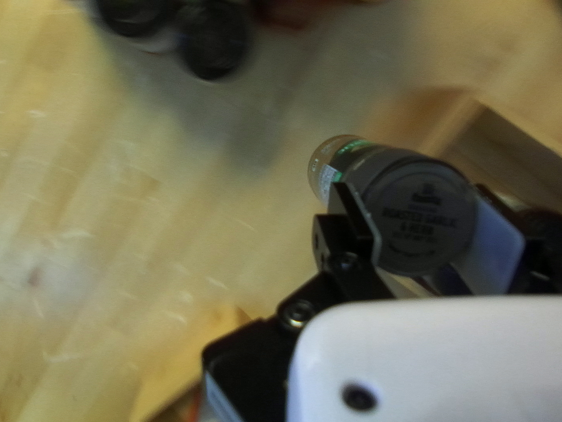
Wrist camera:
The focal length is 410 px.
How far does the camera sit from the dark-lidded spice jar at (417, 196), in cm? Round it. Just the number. 15
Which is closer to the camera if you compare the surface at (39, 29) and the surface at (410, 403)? surface at (410, 403)
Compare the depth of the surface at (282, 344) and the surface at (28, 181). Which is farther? surface at (28, 181)
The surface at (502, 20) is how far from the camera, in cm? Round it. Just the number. 35
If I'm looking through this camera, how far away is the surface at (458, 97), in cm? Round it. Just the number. 31
